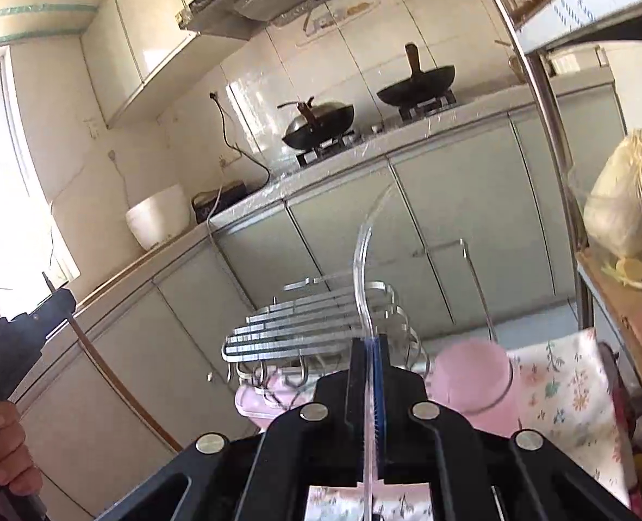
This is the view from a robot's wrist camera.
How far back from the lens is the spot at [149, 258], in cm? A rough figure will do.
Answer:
108 cm
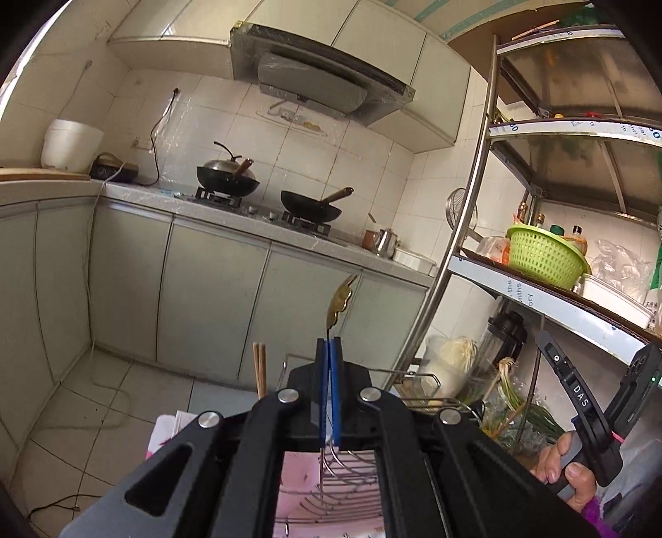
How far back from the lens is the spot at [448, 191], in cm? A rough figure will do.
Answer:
122 cm
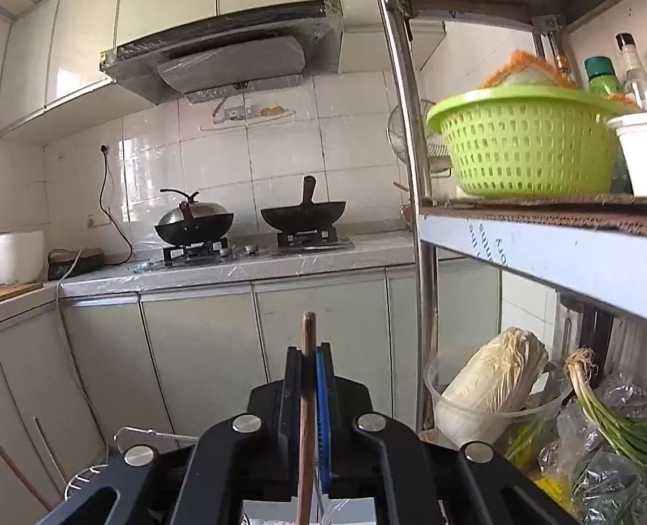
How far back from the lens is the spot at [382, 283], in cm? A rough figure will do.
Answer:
103 cm
